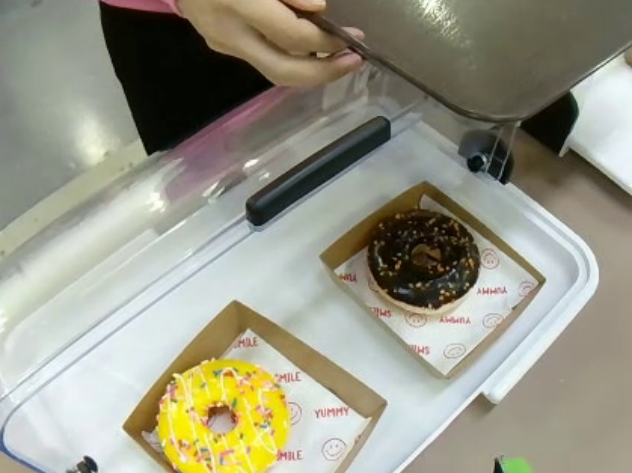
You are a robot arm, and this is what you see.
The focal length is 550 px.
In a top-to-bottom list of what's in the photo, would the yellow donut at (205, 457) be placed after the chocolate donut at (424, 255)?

yes

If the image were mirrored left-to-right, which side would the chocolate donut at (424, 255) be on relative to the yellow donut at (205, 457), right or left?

left

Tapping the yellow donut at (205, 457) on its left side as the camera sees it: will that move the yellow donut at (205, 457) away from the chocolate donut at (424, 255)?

no

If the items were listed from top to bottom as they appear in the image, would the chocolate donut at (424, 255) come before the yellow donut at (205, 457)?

yes

